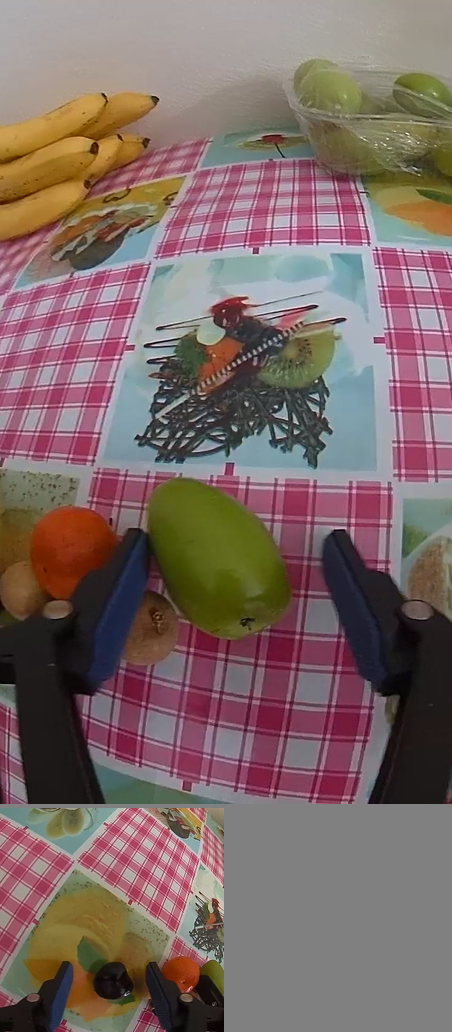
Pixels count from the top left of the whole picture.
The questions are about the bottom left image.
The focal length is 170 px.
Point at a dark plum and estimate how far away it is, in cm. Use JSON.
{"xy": [113, 984], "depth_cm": 11.6}
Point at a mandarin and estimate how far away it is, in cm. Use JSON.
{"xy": [181, 974], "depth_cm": 13.1}
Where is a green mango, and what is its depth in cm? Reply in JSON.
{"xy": [216, 976], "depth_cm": 14.6}
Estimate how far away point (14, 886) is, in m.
0.121
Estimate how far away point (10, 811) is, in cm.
12.6
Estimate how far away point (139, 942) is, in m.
0.152
